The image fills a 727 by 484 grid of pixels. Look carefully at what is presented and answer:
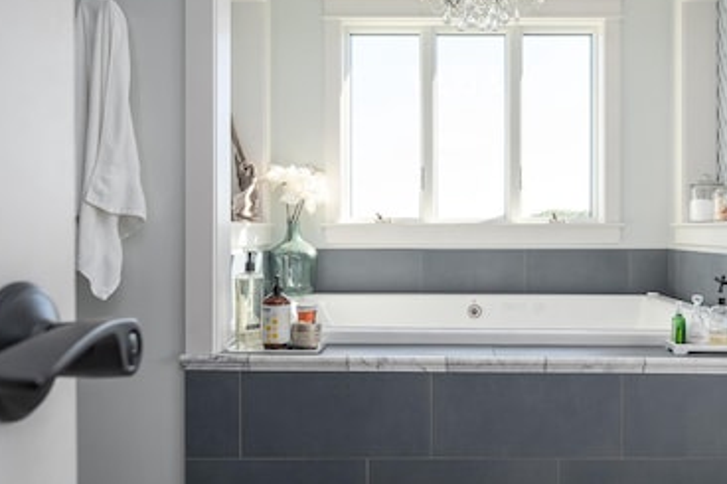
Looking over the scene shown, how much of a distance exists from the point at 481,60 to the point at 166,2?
2155 millimetres

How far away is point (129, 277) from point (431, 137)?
214 cm

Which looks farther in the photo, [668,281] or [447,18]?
[668,281]

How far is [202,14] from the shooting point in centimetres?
249

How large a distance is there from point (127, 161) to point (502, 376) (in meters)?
1.35

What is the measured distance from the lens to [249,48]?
4.02 m

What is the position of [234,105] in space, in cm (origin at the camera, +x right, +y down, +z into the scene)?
(-66, -70, 397)

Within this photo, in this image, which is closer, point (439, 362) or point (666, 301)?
point (439, 362)

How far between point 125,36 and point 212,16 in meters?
0.27

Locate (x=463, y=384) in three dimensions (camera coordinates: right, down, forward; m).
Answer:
(0.32, 0.45, 2.39)

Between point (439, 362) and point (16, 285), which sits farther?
point (439, 362)

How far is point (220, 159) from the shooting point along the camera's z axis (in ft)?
8.32

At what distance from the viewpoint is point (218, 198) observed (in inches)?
99.7

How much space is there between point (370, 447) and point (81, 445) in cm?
94

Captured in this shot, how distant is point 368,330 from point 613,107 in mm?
2208

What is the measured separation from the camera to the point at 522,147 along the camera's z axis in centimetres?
417

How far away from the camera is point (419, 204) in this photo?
4.21 meters

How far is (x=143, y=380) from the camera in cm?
252

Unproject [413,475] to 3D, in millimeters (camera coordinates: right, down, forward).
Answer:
(164, 740, 2402)

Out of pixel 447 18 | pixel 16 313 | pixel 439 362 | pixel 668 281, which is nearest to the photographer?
pixel 16 313

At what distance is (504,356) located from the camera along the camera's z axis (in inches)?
95.1

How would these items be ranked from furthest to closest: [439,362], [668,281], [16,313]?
[668,281]
[439,362]
[16,313]

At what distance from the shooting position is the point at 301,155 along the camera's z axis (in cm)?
418
